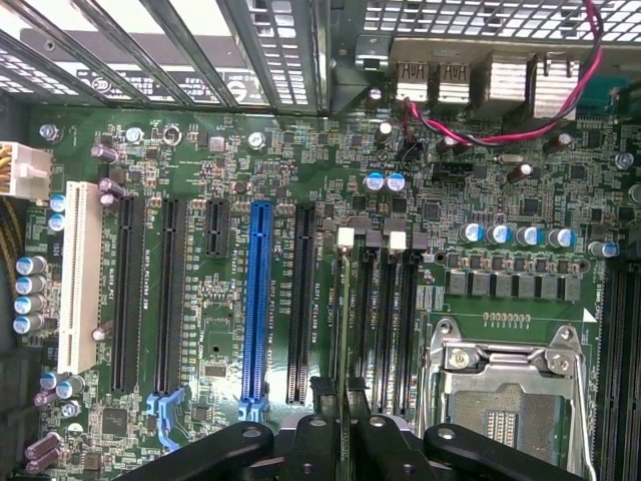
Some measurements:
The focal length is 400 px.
What's the z-distance of the spot at pixel column 112, row 174 from the camera in millimetres? No need to be exact.
187 millimeters
What's the z-distance of the spot at pixel column 241, row 342 from the camera in millimetres? No need to be exact.
186 millimeters
What's the z-distance of the spot at pixel column 424, row 229 from the camera in millimetres? No need to be exact.
184 millimeters
What's the z-distance of the spot at pixel column 141, row 346 from the camera in millimetres? No need to be exact.
187 millimeters
What's the z-distance of the spot at pixel column 344, row 137 from the camera in millimetres? No need to be exact.
185 millimeters
What's the z-distance of the spot at pixel column 67, row 136 from the camera in millimetres? No need to be exact.
187 millimeters
What's the range from the camera to the spot at pixel column 531, row 101 in millimetres? No need to be exact.
155 millimeters
